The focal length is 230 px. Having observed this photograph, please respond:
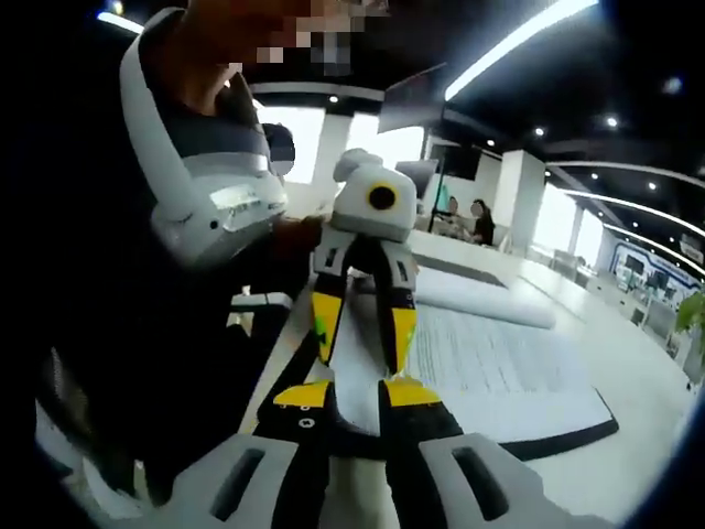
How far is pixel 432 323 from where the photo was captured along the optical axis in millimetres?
262

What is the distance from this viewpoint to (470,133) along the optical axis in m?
3.87

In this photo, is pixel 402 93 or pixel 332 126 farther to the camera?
pixel 332 126

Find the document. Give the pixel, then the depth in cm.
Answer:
[496, 353], 21.4 cm

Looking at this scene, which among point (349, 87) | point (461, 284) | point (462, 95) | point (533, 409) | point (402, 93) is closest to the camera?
point (533, 409)

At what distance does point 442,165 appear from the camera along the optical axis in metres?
2.06

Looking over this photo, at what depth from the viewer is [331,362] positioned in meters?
0.17

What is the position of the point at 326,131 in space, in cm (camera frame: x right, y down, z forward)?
(-63.8, -301.5, 436.0)

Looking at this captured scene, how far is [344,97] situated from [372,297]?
502.4 cm

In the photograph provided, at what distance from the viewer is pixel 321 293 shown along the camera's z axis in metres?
0.18

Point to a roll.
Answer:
(485, 298)

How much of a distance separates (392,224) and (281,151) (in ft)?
3.14

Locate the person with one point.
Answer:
[132,287]

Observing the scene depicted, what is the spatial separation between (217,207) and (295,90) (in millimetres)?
4865

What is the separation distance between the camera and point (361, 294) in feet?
0.95

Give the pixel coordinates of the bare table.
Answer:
(628, 474)

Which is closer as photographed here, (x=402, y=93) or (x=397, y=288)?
(x=397, y=288)

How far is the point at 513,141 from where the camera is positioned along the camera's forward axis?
3.34m

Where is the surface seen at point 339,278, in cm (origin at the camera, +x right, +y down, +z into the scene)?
(-1.3, 0.5, 19.0)

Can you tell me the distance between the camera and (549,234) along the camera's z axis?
13.229 feet

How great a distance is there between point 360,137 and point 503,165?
3.17 metres
